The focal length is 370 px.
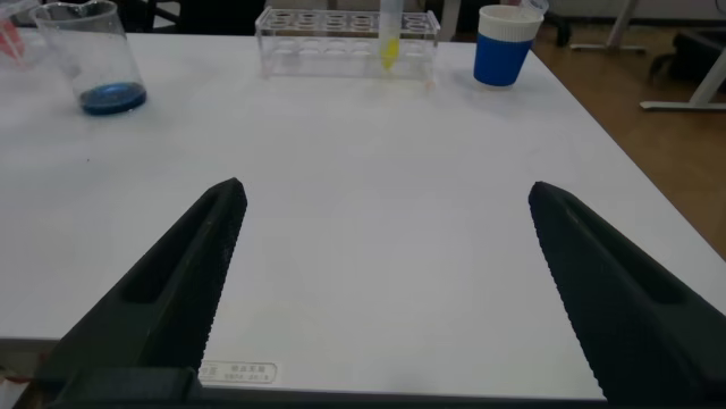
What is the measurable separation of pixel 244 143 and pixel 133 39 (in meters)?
0.40

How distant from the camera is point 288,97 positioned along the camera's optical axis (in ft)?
1.56

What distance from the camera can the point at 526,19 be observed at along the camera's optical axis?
1.478 feet

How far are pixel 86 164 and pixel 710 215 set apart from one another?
193.2 cm

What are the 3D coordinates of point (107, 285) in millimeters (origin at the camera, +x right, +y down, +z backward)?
(-182, 55, -262)

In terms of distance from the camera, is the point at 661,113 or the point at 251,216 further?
the point at 661,113

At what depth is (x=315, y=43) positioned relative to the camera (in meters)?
0.50

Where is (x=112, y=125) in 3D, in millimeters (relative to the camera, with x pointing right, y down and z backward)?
(-283, -95, -417)

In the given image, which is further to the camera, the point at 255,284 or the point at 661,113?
the point at 661,113

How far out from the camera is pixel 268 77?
51.7 cm

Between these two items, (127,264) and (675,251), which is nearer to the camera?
(127,264)

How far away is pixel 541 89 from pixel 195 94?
18.33 inches

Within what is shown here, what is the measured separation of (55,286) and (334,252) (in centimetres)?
20.0

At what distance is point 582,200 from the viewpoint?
1.120 ft

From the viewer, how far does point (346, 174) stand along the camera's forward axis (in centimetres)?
36.2

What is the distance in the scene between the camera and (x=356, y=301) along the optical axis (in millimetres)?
259

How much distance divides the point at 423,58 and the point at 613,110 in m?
2.00

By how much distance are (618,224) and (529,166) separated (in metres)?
0.10

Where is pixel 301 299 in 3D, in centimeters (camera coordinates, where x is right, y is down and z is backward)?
(-4.1, 6.4, -25.9)

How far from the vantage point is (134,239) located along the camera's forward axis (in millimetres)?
294

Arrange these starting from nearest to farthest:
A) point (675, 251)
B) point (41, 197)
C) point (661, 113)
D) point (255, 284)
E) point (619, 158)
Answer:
1. point (255, 284)
2. point (675, 251)
3. point (41, 197)
4. point (619, 158)
5. point (661, 113)

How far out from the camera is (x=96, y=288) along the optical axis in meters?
0.26

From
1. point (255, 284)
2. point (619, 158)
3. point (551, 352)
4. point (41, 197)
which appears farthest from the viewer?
point (619, 158)
